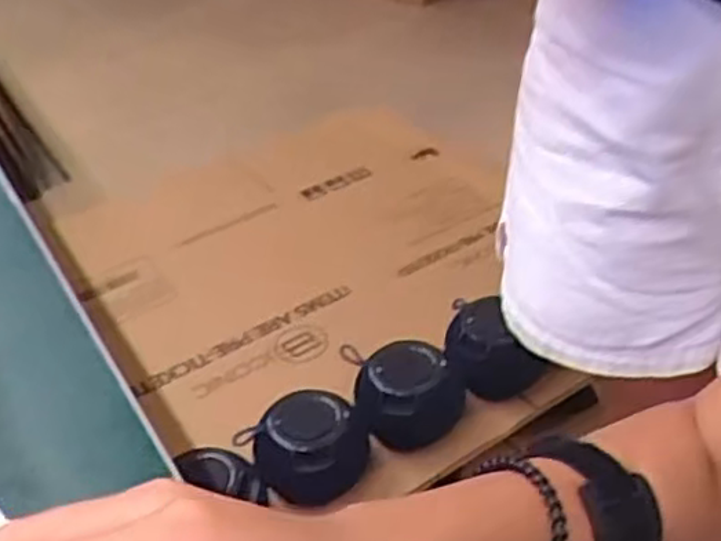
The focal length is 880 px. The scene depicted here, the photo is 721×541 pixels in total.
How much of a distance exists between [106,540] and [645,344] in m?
0.507

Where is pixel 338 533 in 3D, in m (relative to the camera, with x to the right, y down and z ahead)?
(-0.007, 0.085, 0.287)

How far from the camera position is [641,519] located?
1.181ft

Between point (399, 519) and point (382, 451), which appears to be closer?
point (399, 519)

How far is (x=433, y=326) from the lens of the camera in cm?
142.0

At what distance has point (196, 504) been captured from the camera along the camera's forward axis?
256mm

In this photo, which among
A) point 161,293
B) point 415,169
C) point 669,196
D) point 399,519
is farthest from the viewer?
point 415,169

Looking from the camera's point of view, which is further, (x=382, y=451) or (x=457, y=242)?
(x=457, y=242)

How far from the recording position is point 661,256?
2.012ft

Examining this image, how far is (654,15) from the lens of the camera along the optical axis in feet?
1.596

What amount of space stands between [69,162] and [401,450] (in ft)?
4.823

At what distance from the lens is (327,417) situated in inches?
40.68

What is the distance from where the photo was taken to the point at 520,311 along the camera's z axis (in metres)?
0.705

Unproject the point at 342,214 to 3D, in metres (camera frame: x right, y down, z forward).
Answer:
(-0.032, -0.100, 1.579)

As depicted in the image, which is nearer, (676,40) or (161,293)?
(676,40)

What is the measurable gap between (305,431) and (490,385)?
25.5 cm

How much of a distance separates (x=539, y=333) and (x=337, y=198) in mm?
926

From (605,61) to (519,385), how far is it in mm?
642

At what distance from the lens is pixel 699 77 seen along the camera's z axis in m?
0.501

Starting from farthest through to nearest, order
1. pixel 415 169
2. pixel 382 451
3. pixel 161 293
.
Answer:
pixel 415 169 → pixel 161 293 → pixel 382 451

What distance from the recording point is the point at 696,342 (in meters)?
0.660

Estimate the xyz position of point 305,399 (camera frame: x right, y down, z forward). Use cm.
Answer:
(-6.6, 15.5, 106.1)

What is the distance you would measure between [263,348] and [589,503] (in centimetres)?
97.0
